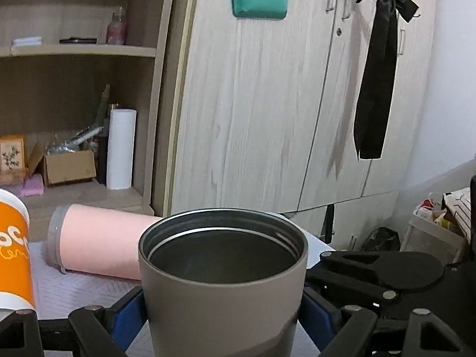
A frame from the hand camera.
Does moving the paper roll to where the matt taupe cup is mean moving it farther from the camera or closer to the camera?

closer

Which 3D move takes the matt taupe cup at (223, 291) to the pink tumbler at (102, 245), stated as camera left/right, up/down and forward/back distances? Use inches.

left by 4.0 inches; up by 0.0 inches; forward by 6.3 inches

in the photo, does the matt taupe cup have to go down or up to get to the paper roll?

up

